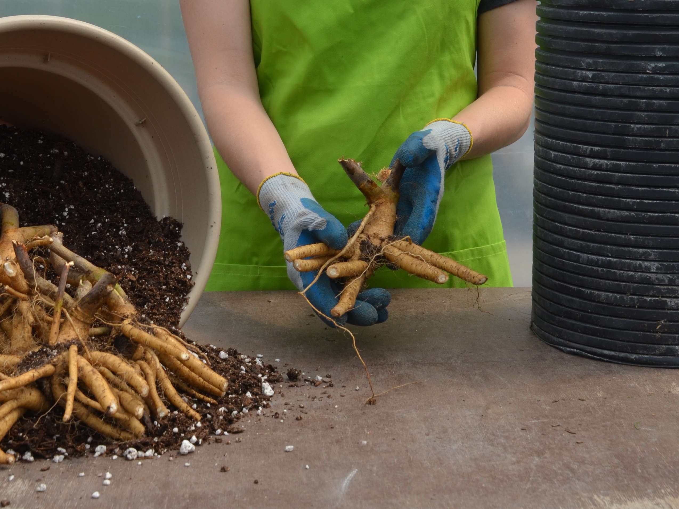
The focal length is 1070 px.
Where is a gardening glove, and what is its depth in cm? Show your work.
Position in the image: (314, 230)
Edges: (269, 177), (366, 325)
Size in the image = sqrt((366 - 269)**2 + (325 - 177)**2) = 177 px
True size ~ 19.5 cm
Distance = focal length * true size / size in the image = 1070 * 19.5 / 177 = 117.9 cm
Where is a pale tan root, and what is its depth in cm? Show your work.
Position in the image: (442, 262)
Edges: (395, 241), (485, 281)
Size in the image = sqrt((485 - 395)**2 + (281 - 241)**2) = 98 px
True size ~ 10.8 cm
Distance = focal length * true size / size in the image = 1070 * 10.8 / 98 = 117.9 cm
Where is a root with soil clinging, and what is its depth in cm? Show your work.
Position in the image: (374, 248)
Edges: (319, 313), (405, 168)
Size in the image = sqrt((405 - 319)**2 + (313 - 168)**2) = 169 px
True size ~ 18.5 cm
Distance = focal length * true size / size in the image = 1070 * 18.5 / 169 = 117.1 cm
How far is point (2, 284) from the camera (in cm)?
104.6
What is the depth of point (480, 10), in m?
1.394
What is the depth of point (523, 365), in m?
1.149
